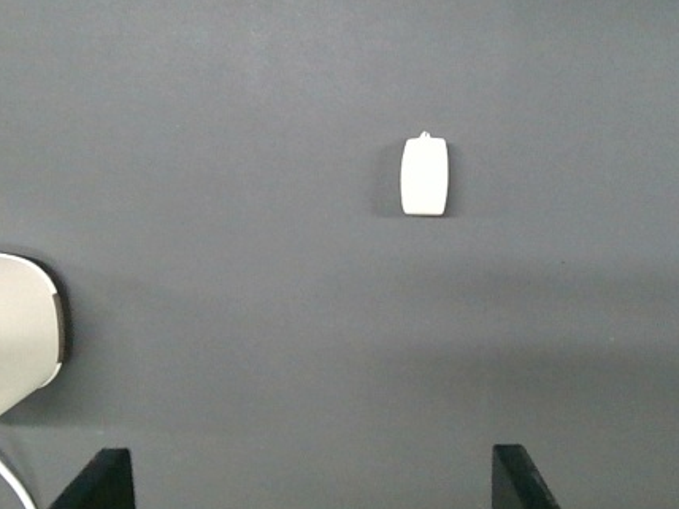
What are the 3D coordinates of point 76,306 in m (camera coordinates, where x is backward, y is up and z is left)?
(-0.597, -0.050, 0.253)

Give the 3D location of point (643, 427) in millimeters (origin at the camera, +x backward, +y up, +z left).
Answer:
(-561, -161, -282)

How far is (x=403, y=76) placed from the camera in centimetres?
51.9

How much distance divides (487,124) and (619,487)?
0.366m

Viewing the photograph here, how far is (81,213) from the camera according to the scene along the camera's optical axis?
0.577 meters

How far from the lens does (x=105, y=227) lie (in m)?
0.577

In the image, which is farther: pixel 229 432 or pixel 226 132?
pixel 229 432

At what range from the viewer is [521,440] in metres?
0.577

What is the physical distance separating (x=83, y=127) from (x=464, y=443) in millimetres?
459

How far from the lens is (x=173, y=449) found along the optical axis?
2.035 ft

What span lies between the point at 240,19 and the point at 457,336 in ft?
1.110

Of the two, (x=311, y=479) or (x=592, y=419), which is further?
(x=311, y=479)

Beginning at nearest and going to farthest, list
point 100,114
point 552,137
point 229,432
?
point 552,137, point 100,114, point 229,432

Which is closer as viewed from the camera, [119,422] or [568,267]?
[568,267]

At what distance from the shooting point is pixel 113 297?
1.940ft

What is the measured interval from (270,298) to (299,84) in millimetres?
195

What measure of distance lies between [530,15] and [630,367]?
12.67 inches

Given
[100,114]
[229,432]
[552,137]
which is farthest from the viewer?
[229,432]

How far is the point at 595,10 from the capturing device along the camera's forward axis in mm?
490

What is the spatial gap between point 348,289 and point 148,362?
21.1 centimetres

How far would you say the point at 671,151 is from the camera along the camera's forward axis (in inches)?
19.94

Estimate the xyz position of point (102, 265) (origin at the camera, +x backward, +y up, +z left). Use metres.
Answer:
(-0.586, -0.010, 0.224)

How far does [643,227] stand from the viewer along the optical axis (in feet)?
1.715
